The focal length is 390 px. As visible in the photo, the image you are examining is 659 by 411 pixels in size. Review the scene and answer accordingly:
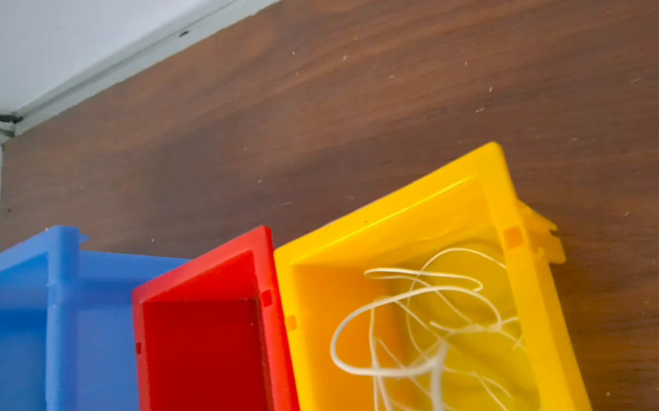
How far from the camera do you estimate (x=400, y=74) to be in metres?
0.271

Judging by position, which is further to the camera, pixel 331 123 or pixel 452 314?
pixel 331 123

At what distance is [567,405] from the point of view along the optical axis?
0.106 m

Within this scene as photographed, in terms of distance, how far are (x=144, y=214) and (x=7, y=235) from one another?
30.2 centimetres

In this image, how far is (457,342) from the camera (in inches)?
8.10

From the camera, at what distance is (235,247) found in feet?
0.742

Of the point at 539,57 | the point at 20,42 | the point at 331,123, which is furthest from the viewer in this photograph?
the point at 20,42

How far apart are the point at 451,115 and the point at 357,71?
86mm

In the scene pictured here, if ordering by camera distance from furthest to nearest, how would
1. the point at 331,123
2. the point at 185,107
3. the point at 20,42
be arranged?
1. the point at 20,42
2. the point at 185,107
3. the point at 331,123

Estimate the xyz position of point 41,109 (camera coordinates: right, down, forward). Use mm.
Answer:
(-348, -108, 633)

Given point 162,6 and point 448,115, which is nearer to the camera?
point 448,115

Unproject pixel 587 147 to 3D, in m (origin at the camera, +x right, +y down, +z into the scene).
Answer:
(0.133, -0.030, 0.182)

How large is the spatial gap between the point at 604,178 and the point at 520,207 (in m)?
0.080

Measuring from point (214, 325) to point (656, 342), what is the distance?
0.271 meters

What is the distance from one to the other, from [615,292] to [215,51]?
381mm

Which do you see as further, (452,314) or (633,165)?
(452,314)

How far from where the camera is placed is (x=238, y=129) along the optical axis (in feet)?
1.221

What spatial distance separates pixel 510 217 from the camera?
0.422 feet

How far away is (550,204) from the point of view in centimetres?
18.9

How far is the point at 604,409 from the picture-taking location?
154 mm

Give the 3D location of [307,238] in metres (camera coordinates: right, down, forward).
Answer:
(-0.008, 0.015, 0.192)

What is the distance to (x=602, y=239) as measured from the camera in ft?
0.553

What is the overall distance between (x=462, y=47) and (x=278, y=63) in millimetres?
163
